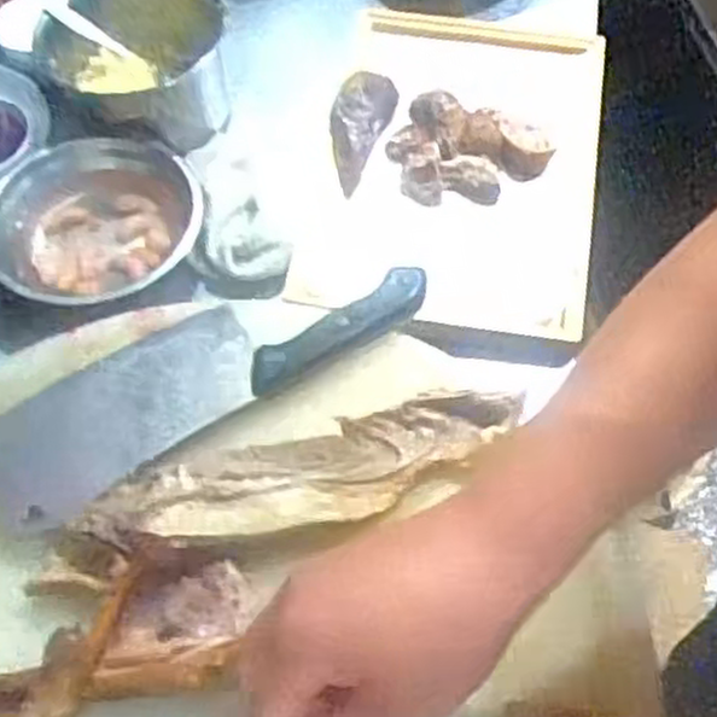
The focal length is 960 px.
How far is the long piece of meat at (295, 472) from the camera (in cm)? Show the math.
Edge pixels: (75, 533), (518, 416)
Real size ≈ 24.7 cm
Size in pixels = √((518 − 75)² + (533 − 416)²) = 458 px
Distance from the camera = focal length × real size / size in pixels = 960 × 24.7 / 458 = 51.8 cm
